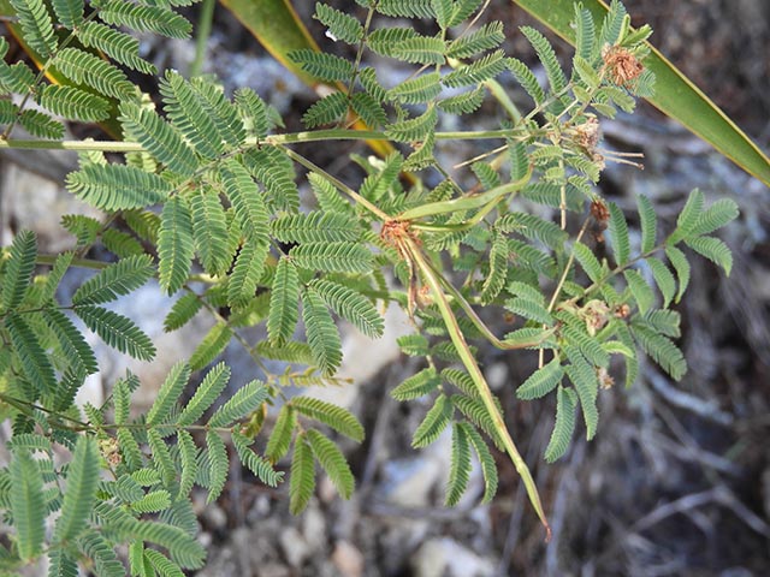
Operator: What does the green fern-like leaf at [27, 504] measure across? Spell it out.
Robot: eight millimetres
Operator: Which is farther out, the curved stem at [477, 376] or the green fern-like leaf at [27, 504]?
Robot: the curved stem
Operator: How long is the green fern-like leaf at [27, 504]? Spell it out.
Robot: twenty-five millimetres
